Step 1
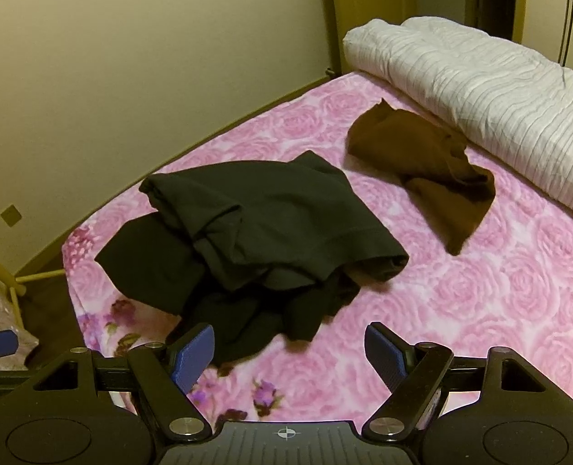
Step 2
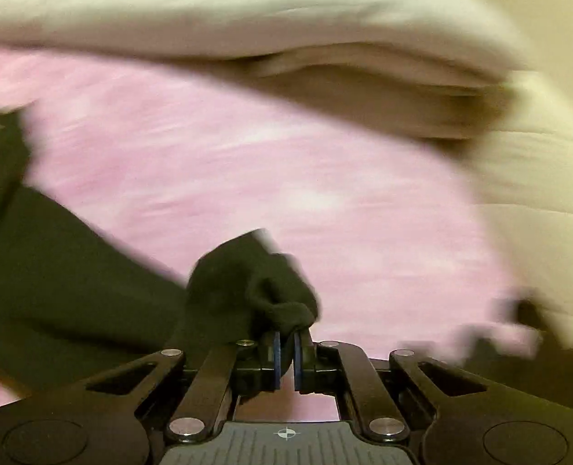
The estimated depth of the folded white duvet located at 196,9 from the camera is 1.3 ft.
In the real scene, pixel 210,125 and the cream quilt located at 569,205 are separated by 1.9 ft, point to point.
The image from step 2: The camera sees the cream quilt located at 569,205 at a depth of 1.4 ft.
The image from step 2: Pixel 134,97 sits 1.2 ft from the camera.
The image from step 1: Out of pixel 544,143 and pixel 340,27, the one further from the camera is pixel 340,27.
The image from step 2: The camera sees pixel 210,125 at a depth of 1.3 ft.
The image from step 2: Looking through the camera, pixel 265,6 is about 1.3 ft away.
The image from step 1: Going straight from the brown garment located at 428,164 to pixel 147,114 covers 4.3 ft.
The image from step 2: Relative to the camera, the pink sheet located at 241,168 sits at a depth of 1.2 ft.
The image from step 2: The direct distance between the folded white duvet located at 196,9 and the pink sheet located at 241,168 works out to 0.9 ft.
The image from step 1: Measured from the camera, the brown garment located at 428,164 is 1.7 ft away.
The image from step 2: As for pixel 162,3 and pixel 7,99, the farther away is pixel 162,3.
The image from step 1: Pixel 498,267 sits 1.4 ft from the camera.
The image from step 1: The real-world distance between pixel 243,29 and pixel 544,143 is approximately 4.6 ft.
